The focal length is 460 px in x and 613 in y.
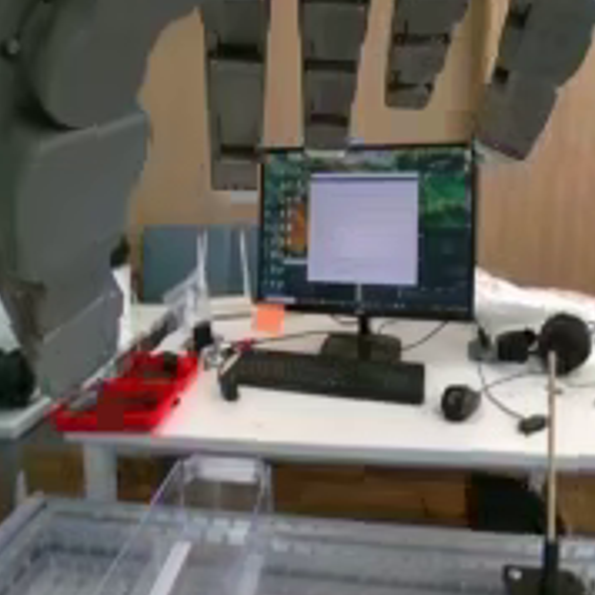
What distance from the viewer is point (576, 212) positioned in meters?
2.445

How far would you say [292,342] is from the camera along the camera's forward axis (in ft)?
4.053

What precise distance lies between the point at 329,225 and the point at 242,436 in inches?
19.14

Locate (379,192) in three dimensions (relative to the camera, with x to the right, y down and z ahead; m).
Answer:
(0.201, -0.195, 1.111)

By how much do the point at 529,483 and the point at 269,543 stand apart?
3.029 feet

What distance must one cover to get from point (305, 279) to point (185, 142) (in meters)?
1.968

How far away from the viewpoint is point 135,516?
21.11 inches

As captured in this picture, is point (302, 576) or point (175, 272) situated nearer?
point (302, 576)

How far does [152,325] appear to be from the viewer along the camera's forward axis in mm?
1432

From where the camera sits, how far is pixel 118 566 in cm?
39.6

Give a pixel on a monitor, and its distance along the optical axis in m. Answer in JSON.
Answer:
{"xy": [366, 232], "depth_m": 1.123}

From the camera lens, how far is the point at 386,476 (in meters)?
2.074

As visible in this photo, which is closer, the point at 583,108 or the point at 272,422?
the point at 272,422

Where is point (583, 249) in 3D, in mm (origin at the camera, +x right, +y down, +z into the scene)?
(1590, -203, 2466)

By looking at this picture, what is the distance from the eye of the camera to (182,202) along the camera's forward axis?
291.0 centimetres

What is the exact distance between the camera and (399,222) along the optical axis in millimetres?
1100

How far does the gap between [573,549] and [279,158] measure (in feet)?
2.996

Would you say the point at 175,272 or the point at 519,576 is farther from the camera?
the point at 175,272
